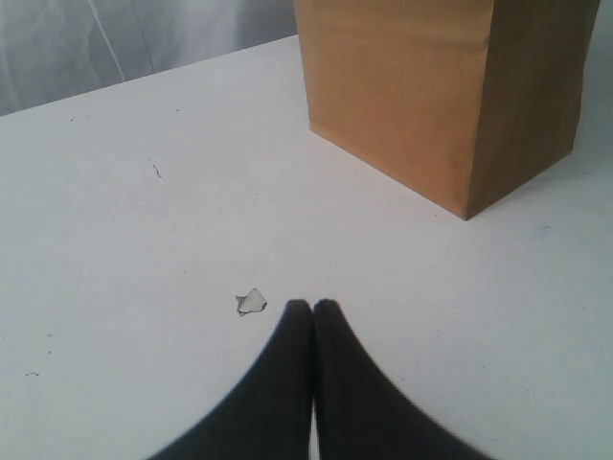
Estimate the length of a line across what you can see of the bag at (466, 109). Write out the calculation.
Actual size ≈ 23.5 cm
Endpoints: (309, 109), (579, 109)
Size in the image = 579 - 309 = 270 px
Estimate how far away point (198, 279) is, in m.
0.348
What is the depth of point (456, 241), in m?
0.348
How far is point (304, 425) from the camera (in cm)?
7.0
